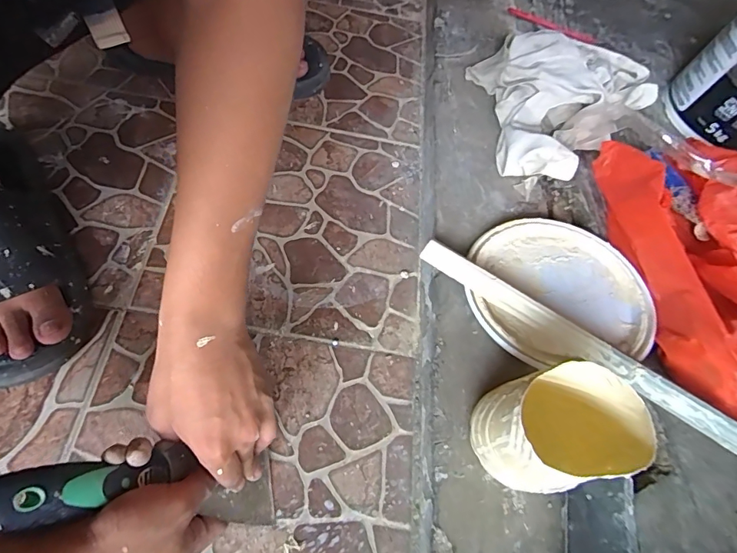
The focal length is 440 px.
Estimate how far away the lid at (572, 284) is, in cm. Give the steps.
Opposite edges: (465, 292), (650, 292)
True span ≈ 18.4 cm
Span in pixels = 650 − 465 = 185 px
Depth = focal length × true span / span in pixels = 440 × 18.4 / 185 = 43.8 cm
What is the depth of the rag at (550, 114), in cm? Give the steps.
Opposite edges: (465, 76), (649, 76)
True span ≈ 24.0 cm
Span in pixels = 649 − 465 = 184 px
Depth = focal length × true span / span in pixels = 440 × 24.0 / 184 = 57.4 cm
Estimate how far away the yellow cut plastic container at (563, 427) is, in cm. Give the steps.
Opposite edges: (469, 429), (656, 429)
True span ≈ 14.0 cm
Span in pixels = 656 − 469 = 187 px
Depth = focal length × true span / span in pixels = 440 × 14.0 / 187 = 32.9 cm
